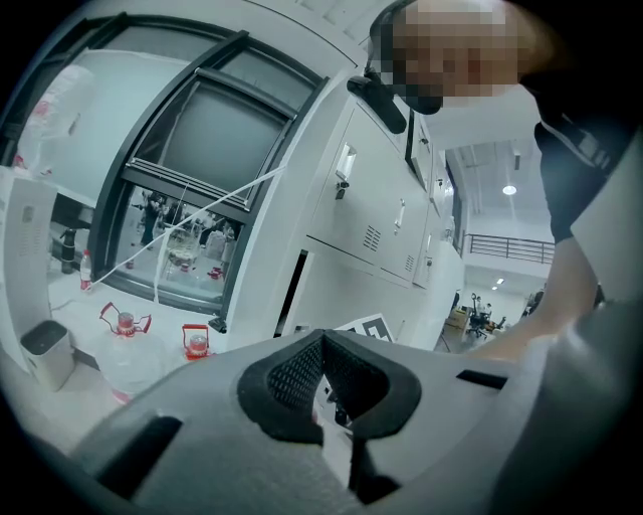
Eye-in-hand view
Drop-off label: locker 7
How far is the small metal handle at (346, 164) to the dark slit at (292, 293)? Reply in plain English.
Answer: A string stretched from the small metal handle at (346, 164) to the dark slit at (292, 293) would measure 13.3 in.
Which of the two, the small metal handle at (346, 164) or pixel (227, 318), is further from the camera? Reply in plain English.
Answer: Of the small metal handle at (346, 164) and pixel (227, 318), the camera is farther from pixel (227, 318).
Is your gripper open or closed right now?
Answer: It's partly open.
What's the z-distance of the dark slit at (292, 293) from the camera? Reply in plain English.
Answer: Seen from the camera, the dark slit at (292, 293) lies at a depth of 12.4 in.
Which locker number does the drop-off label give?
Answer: Locker 7.
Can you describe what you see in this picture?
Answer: I see a bright indoor space with pale lockers, dark-framed windows, large clear water bottles with red handles on the floor, and a person in a dark top leaning in beside my gripper.
